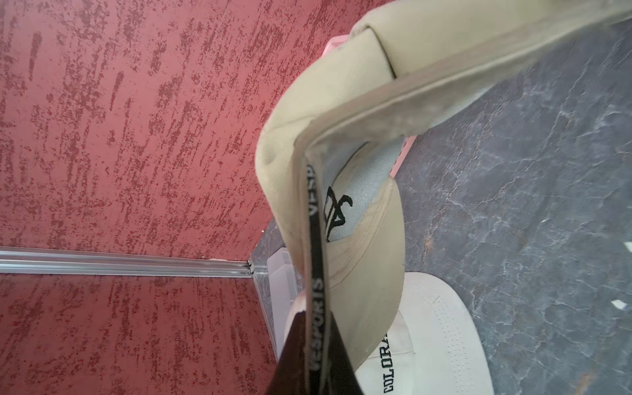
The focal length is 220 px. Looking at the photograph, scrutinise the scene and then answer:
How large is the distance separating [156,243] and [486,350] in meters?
0.661

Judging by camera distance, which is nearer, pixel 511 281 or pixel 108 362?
pixel 511 281

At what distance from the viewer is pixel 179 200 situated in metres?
0.516

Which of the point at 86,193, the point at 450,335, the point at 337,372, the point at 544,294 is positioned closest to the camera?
the point at 337,372

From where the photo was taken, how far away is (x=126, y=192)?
456 millimetres

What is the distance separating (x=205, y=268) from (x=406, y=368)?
553 mm

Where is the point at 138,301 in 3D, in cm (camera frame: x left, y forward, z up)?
(38.9, 49.3, -21.8)

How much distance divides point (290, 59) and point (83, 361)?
63.4cm

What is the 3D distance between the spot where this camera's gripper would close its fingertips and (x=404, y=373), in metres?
0.251

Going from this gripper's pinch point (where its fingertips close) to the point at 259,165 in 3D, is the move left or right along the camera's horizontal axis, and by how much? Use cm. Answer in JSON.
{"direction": "left", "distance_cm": 2.1}

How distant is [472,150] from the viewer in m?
0.300

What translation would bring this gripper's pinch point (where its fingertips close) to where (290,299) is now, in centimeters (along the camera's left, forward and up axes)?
(4.9, 37.5, -15.4)

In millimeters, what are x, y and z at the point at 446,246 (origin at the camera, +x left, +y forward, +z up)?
(-179, 299, -64)

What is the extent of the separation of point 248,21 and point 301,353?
482 millimetres

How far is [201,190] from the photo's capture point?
0.528m

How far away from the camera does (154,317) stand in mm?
486

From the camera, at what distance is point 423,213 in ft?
1.082

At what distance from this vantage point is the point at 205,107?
437 mm

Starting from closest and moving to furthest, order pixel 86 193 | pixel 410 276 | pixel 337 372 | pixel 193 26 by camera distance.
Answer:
1. pixel 337 372
2. pixel 410 276
3. pixel 193 26
4. pixel 86 193

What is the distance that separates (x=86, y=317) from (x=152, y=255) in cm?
16.1

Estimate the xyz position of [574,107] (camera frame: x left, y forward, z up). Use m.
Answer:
(-0.281, 0.238, 0.089)

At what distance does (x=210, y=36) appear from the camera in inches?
15.06

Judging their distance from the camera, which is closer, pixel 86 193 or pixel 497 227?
pixel 497 227

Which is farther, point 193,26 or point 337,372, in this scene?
point 193,26

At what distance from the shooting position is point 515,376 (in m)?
0.228

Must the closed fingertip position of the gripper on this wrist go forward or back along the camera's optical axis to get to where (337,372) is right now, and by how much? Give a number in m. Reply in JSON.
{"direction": "back", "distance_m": 0.033}

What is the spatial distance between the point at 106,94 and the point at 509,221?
60.4 centimetres
